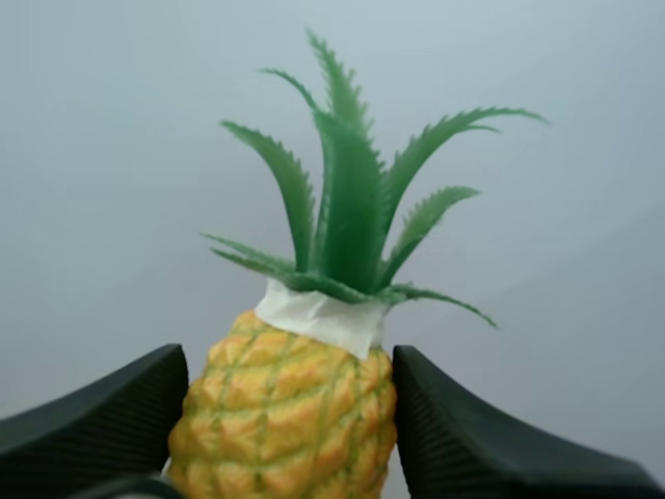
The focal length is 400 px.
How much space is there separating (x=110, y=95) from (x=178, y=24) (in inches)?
2.84

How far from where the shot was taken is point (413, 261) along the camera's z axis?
0.295 meters

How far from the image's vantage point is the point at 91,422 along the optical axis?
0.076 metres

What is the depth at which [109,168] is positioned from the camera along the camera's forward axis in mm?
305

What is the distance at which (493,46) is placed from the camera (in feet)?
0.788

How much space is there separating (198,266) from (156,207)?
0.184 feet

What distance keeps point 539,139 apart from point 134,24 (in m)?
0.277

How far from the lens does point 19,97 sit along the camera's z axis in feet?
0.973

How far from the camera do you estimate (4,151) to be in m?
0.311

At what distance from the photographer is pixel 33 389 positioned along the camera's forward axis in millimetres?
398

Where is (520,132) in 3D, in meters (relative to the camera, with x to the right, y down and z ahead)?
(0.118, -0.077, 0.255)

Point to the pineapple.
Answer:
(284,411)

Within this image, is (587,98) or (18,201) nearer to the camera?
(587,98)

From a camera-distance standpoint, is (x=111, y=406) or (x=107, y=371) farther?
(x=107, y=371)

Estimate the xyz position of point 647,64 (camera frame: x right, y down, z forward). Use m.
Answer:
(0.181, -0.110, 0.232)

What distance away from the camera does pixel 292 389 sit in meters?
0.088

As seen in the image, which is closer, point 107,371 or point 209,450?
point 209,450

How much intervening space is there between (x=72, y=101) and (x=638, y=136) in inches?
15.11
